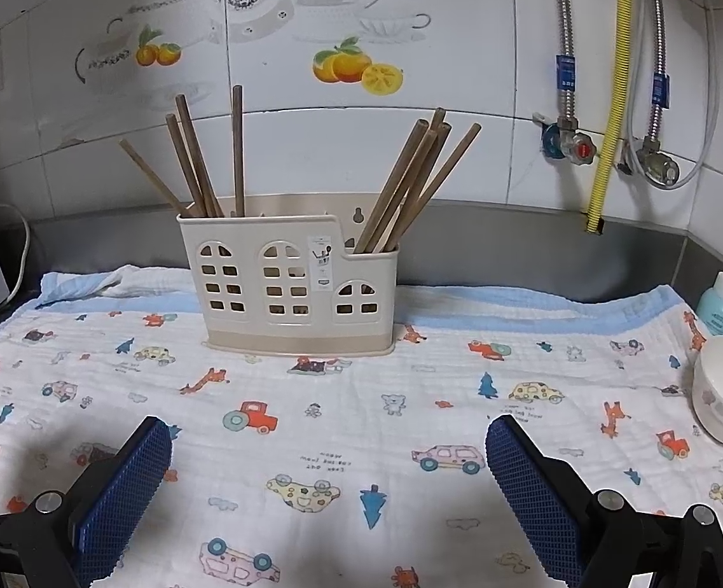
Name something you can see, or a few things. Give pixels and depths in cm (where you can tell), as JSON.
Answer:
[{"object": "yellow hose", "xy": [622, 55]}, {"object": "patterned cloth", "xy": [327, 450], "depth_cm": 27.4}, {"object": "cream plastic utensil holder", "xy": [289, 284], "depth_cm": 33.6}]

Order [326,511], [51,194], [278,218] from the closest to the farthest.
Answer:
[326,511], [278,218], [51,194]

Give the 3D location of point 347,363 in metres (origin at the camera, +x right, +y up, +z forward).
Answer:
(-0.013, -0.065, 0.361)

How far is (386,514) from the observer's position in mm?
227

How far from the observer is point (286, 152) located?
433 millimetres

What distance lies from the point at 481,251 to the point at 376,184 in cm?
14.8

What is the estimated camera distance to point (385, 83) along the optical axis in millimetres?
391

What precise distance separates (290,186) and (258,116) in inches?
3.68

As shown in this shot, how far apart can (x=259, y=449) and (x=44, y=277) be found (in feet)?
1.589

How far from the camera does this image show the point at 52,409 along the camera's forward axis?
0.279 meters

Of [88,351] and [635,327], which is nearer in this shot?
[88,351]

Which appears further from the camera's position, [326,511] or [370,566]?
[326,511]

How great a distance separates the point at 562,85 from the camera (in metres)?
0.346

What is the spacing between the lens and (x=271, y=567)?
0.190m

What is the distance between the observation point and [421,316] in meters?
0.436

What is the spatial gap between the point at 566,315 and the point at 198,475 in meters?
0.437

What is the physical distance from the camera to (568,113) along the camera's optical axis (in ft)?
1.178

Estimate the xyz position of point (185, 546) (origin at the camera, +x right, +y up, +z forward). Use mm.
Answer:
(-110, -162, 194)
